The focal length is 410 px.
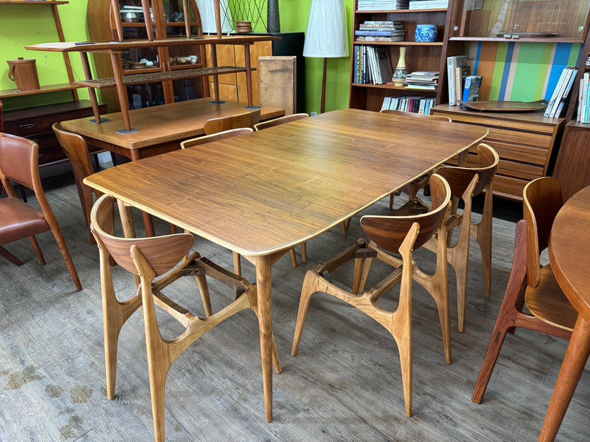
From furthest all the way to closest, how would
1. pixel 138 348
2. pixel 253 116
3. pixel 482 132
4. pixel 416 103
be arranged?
pixel 416 103 → pixel 253 116 → pixel 482 132 → pixel 138 348

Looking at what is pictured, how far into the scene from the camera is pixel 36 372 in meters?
1.66

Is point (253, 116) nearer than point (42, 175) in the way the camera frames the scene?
Yes

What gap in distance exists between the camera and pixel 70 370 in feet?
5.49

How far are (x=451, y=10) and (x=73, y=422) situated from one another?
333 cm

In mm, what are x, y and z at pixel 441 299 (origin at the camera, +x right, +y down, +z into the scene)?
(576, 311, 1596)

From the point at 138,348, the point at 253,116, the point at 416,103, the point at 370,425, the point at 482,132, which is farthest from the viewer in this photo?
the point at 416,103

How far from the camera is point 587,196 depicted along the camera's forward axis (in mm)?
1400

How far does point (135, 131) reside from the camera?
236 centimetres

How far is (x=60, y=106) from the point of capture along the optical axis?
3.65 metres

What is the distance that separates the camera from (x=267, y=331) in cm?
131

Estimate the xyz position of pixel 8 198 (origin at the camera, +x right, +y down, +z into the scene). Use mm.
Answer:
(-1532, -122, 2170)

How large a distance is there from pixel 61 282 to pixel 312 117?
5.78 feet

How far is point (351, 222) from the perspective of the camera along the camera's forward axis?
9.74 ft

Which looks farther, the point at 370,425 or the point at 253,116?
the point at 253,116

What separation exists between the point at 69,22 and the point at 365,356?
4020 mm

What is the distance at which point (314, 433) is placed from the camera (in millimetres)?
1406

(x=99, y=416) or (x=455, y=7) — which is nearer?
(x=99, y=416)

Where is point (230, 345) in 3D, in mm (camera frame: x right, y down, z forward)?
(-289, 555, 1806)

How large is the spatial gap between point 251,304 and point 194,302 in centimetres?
73

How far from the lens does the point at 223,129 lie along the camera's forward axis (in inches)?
95.9

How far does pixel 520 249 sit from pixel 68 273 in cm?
230

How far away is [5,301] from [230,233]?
5.54ft
